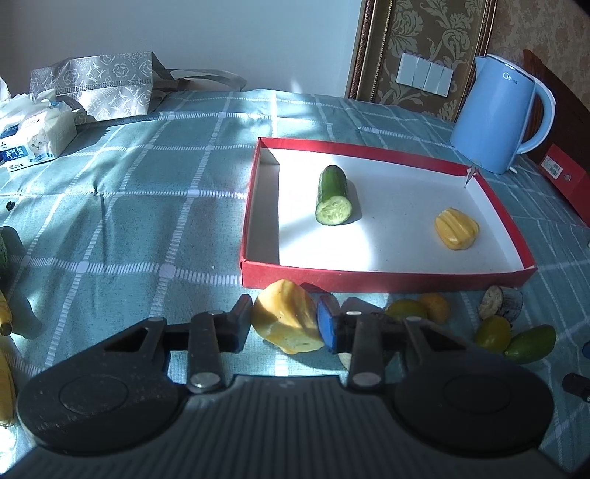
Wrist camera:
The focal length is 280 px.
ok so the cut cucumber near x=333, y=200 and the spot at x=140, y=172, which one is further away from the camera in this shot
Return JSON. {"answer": "spot at x=140, y=172"}
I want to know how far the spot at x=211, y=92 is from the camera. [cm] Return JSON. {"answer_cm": 51.5}
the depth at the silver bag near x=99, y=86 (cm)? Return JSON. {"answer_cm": 35.5}
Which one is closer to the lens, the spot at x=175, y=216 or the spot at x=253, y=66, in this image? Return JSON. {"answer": "spot at x=175, y=216"}
